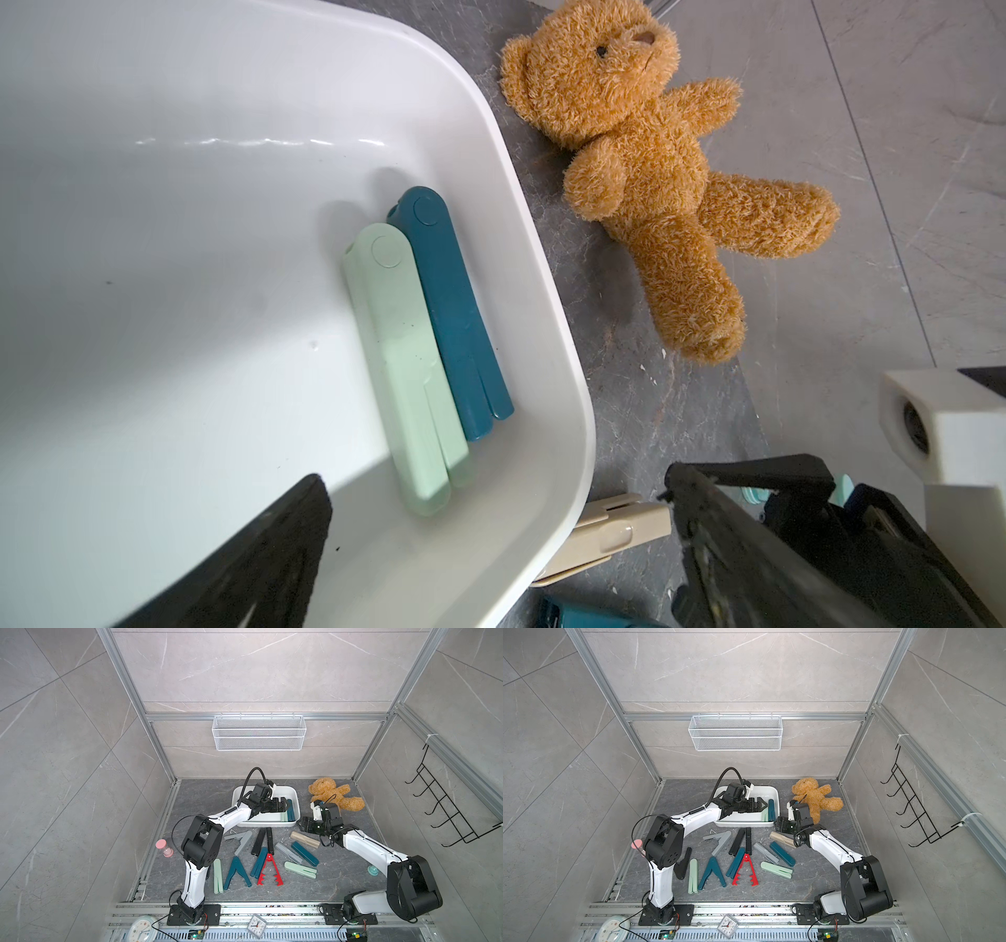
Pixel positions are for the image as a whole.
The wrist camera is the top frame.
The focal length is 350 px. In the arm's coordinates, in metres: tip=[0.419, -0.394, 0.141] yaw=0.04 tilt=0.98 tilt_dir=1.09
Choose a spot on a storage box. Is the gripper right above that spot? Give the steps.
Storage box: pixel (536, 304)
Spot straight below the gripper: (371, 468)
Gap right in the picture ≈ 0.055 m
Gap up in the picture ≈ 0.077 m
Picture right, in the arm's axes = (cos(yaw), sin(yaw)) = (cos(0.04), sin(0.04)) = (0.999, 0.040)
Picture up, in the arm's axes = (-sin(yaw), cos(yaw)) = (-0.040, 0.999)
Move = gap right × picture right + gap up × picture up = 0.055 × (0.999, 0.040) + 0.077 × (-0.040, 0.999) = (0.052, 0.079) m
Goal = tip + move = (0.419, -0.394) + (0.052, 0.079) = (0.471, -0.315) m
Distance to move = √(0.052² + 0.079²) = 0.095 m
Lined up (within 0.02 m)? 0.095 ≥ 0.02, so no
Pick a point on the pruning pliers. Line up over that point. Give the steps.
Pruning pliers: pixel (402, 354)
Spot straight below the gripper: (371, 468)
Gap right in the picture ≈ 0.000 m
Gap up in the picture ≈ 0.051 m
Picture right, in the arm's axes = (cos(yaw), sin(yaw)) = (cos(0.04), sin(0.04)) = (0.999, 0.040)
Picture up, in the arm's axes = (-sin(yaw), cos(yaw)) = (-0.040, 0.999)
Move = gap right × picture right + gap up × picture up = 0.000 × (0.999, 0.040) + 0.051 × (-0.040, 0.999) = (-0.002, 0.051) m
Goal = tip + move = (0.419, -0.394) + (-0.002, 0.051) = (0.417, -0.343) m
Distance to move = √((-0.002)² + 0.051²) = 0.051 m
Already lined up (within 0.02 m)? 0.051 ≥ 0.02, so no
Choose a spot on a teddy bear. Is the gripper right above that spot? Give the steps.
Teddy bear: pixel (642, 162)
Spot straight below the gripper: (371, 468)
Gap right in the picture ≈ 0.176 m
Gap up in the picture ≈ 0.216 m
Picture right, in the arm's axes = (cos(yaw), sin(yaw)) = (cos(0.04), sin(0.04)) = (0.999, 0.040)
Picture up, in the arm's axes = (-sin(yaw), cos(yaw)) = (-0.040, 0.999)
Move = gap right × picture right + gap up × picture up = 0.176 × (0.999, 0.040) + 0.216 × (-0.040, 0.999) = (0.167, 0.223) m
Goal = tip + move = (0.419, -0.394) + (0.167, 0.223) = (0.586, -0.171) m
Distance to move = √(0.167² + 0.223²) = 0.279 m
Lined up (within 0.02 m)? 0.279 ≥ 0.02, so no
